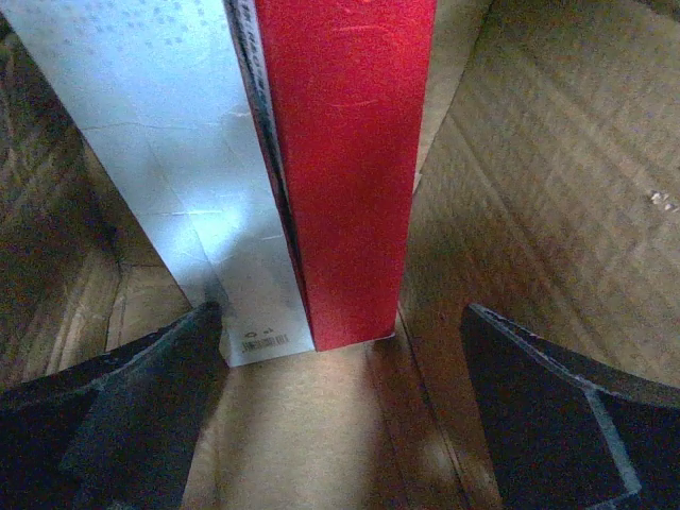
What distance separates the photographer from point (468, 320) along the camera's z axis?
0.143 meters

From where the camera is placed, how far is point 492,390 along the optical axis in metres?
0.119

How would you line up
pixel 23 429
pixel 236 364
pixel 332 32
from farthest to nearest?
pixel 236 364
pixel 332 32
pixel 23 429

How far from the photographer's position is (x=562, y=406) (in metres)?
0.080

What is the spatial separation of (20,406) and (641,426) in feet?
0.299

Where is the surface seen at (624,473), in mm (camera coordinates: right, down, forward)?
(43, 33, 64)

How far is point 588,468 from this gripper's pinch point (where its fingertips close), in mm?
91

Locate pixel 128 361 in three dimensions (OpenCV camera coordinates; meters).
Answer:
(-0.048, 0.023, 0.092)

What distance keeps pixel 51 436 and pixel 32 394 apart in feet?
0.039

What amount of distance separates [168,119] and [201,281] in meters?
0.058

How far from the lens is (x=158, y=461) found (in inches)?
3.95

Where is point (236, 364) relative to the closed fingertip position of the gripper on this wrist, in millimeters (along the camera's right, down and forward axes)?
(-44, 25, 26)

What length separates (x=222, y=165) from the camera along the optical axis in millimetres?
110

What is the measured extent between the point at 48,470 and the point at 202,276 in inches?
3.06

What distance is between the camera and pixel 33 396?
0.231 ft

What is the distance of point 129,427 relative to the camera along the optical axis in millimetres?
87

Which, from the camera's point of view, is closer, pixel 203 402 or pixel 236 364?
pixel 203 402

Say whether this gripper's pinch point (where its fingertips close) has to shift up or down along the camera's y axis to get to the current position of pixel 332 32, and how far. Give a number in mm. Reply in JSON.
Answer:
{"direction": "up", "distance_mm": 68}

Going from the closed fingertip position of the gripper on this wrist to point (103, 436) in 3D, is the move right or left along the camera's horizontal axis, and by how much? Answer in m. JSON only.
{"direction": "left", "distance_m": 0.044}

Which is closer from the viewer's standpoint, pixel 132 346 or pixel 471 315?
pixel 132 346

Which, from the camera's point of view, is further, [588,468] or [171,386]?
[171,386]

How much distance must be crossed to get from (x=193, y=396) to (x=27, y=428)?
0.066 m

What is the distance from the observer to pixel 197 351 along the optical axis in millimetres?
126

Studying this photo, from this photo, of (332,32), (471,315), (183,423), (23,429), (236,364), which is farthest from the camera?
(236,364)

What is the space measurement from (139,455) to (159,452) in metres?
0.011

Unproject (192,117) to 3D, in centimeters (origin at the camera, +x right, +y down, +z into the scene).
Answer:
(-3.6, -3.4, 9.8)

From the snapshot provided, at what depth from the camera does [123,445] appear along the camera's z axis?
84 millimetres
